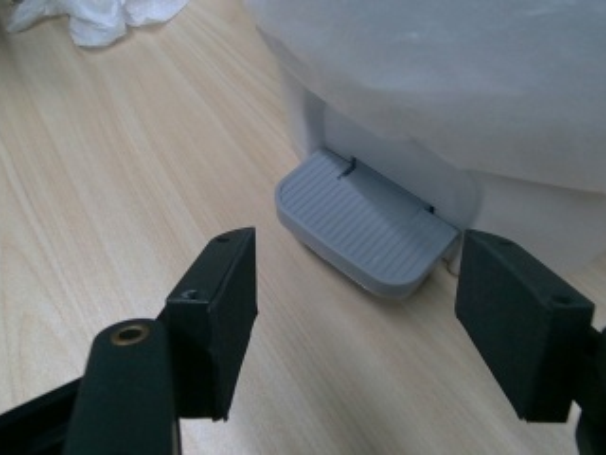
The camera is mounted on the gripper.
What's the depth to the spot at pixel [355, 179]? 16.8 cm.
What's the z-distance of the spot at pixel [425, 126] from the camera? 9.8 cm.
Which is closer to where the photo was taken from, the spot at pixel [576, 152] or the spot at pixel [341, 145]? The spot at pixel [576, 152].
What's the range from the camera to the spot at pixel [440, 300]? 16.9 cm.
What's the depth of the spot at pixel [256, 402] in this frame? 15.2 cm.
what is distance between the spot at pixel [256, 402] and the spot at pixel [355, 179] 9.4 cm.
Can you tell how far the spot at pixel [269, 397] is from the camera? 15.3 cm.
